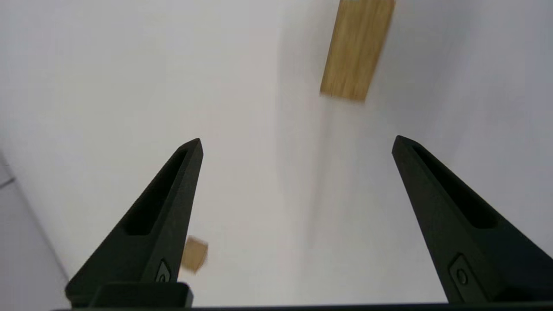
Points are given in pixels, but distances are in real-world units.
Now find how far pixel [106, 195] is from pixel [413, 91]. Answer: about 33.7 centimeters
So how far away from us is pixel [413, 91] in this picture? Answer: about 19.3 centimeters
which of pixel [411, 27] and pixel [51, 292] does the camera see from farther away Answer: pixel [51, 292]
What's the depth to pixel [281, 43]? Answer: about 19.8 centimeters
